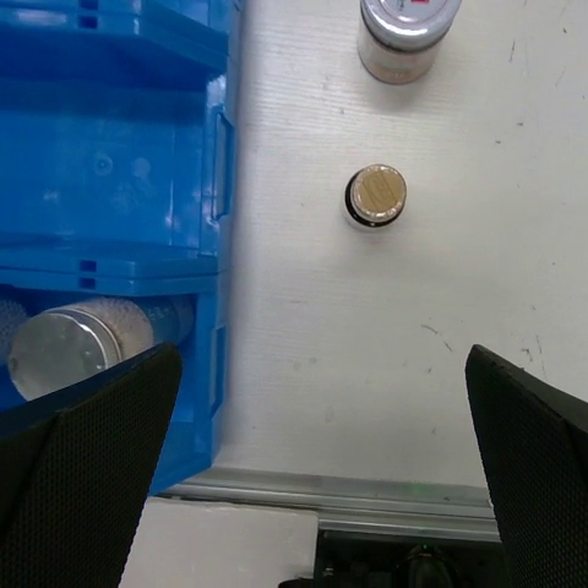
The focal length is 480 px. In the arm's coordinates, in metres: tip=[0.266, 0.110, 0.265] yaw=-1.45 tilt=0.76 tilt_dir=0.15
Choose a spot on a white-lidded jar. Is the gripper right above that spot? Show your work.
White-lidded jar: at (403, 31)
Where the gripper would land: (344, 281)
Gap right in the picture ≈ 0.038 m
Gap up in the picture ≈ 0.160 m
Picture right, in the arm's axes = (cos(yaw), sin(yaw)) = (cos(-1.45), sin(-1.45)) = (0.121, -0.993)
Picture up, in the arm's axes = (-sin(yaw), cos(yaw)) = (0.993, 0.121)
Move = gap right * picture right + gap up * picture up = 0.038 * (0.121, -0.993) + 0.160 * (0.993, 0.121) = (0.163, -0.018) m
Target = tip + move = (0.266, 0.110) + (0.163, -0.018) = (0.429, 0.092) m
Distance to move = sqrt(0.163^2 + (-0.018)^2) = 0.164 m
Lined up (within 0.02 m)? 0.164 >= 0.02, so no
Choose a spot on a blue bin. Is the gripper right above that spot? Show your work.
Blue bin: at (92, 107)
Where the gripper would land: (344, 281)
Gap right in the picture ≈ -0.204 m
Gap up in the picture ≈ 0.141 m
Picture right, in the arm's axes = (cos(yaw), sin(yaw)) = (cos(-1.45), sin(-1.45)) = (0.121, -0.993)
Picture up, in the arm's axes = (-sin(yaw), cos(yaw)) = (0.993, 0.121)
Move = gap right * picture right + gap up * picture up = -0.204 * (0.121, -0.993) + 0.141 * (0.993, 0.121) = (0.115, 0.220) m
Target = tip + move = (0.266, 0.110) + (0.115, 0.220) = (0.381, 0.330) m
Distance to move = sqrt(0.115^2 + 0.220^2) = 0.248 m
Lined up (within 0.02 m)? 0.248 >= 0.02, so no
